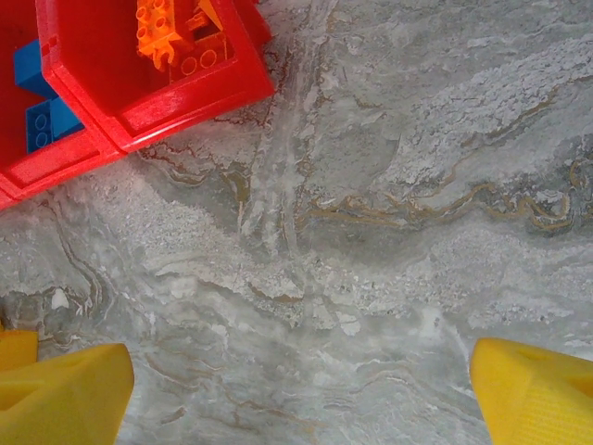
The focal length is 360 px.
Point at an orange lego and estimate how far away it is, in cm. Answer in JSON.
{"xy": [163, 34], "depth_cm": 23.4}
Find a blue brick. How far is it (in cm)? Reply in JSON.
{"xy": [30, 79], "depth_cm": 30.0}
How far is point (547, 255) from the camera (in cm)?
18.4
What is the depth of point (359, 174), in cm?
22.5
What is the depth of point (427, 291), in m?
0.204
